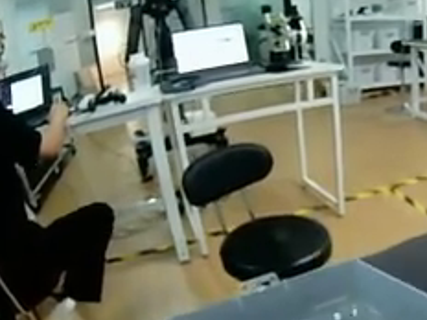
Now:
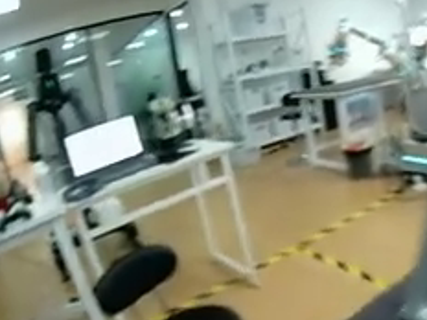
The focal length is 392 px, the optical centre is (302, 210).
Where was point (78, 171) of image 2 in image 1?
[179, 69]
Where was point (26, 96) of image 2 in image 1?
[129, 4]
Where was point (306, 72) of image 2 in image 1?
[418, 24]
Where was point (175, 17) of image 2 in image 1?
out of view
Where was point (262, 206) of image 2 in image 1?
[356, 144]
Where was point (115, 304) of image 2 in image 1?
[199, 196]
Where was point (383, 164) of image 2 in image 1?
out of view
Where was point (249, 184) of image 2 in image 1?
[346, 122]
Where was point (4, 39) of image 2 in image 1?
out of view
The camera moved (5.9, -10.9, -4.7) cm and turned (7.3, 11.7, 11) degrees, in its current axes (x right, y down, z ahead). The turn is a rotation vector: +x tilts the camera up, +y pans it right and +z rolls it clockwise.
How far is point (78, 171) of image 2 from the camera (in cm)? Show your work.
Same point in image 1: (179, 69)
Lens distortion: too large to triangulate
Estimated depth: about 159.1 cm
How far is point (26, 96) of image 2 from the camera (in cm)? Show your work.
Same point in image 1: (129, 4)
Lens distortion: too large to triangulate
Estimated depth: about 423.2 cm
